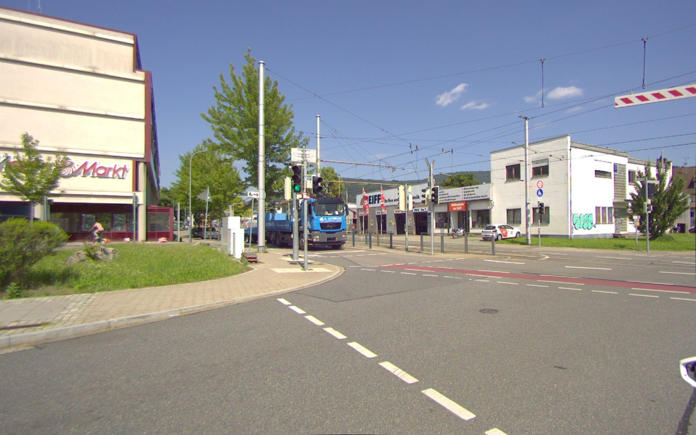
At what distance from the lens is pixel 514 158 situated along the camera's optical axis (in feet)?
117

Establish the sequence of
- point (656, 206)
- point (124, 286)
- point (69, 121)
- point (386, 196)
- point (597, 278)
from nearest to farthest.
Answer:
point (124, 286) → point (597, 278) → point (656, 206) → point (69, 121) → point (386, 196)

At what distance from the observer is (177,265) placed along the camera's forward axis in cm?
924

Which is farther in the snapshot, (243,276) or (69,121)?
(69,121)

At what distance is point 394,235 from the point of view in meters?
43.9

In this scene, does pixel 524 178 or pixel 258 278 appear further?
pixel 524 178

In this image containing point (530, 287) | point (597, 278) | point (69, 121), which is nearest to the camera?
point (530, 287)

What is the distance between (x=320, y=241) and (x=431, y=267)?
998 cm

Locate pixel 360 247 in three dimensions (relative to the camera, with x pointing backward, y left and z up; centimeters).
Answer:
(-2073, -57, -154)

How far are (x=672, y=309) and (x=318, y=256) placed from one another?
1148 centimetres

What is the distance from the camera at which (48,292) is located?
655 cm

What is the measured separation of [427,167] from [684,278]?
412 inches

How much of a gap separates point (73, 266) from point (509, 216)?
119 ft

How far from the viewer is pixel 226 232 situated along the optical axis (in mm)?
14726

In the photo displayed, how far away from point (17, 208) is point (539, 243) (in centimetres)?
4600

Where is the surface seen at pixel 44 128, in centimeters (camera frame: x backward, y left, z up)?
(-3023, 2599, 749)

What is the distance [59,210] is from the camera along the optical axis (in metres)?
32.8

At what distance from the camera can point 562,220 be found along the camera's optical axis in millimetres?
31336

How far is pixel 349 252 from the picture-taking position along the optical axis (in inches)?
710

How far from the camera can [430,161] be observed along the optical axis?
58.7 feet

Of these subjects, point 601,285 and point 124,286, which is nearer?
point 124,286

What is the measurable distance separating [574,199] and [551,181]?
2507mm

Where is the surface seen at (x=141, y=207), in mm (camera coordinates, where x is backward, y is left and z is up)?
(-33544, 19621, 1158)
